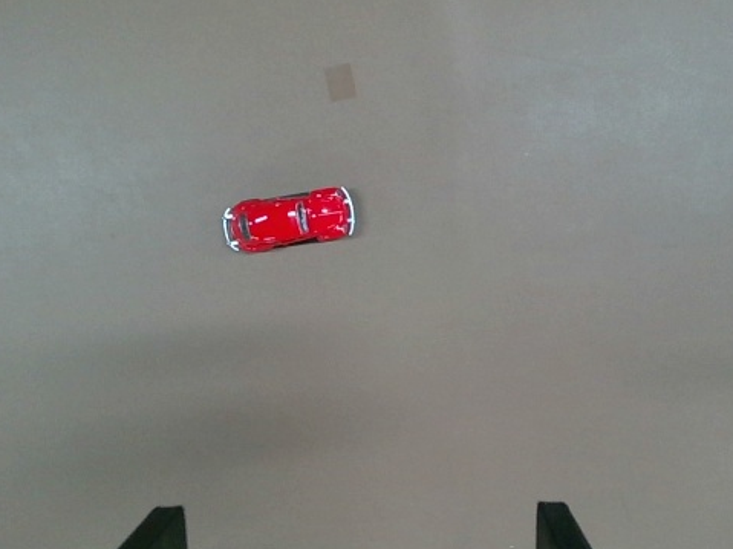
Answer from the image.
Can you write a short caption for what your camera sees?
A small toy car sits alone on a plain surface in front of a gripper.

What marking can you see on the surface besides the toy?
A small brownish four-sided patch

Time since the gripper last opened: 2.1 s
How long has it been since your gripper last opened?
It has been 2.1 s since my gripper last opened.

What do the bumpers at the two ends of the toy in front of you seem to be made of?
Shiny metal or chrome-look plastic

i need the depth for the spot at pixel (554, 398)
Reply in plain English.
Roughly 21.7 in from the viewpoint.

From this vantage point, how far off is the spot at pixel (597, 528)? Reply in plain English.
22.3 in from the camera.

Tell me if the red beetle toy at (289, 219) is beyond 9.3 in from the camera.
Yes.

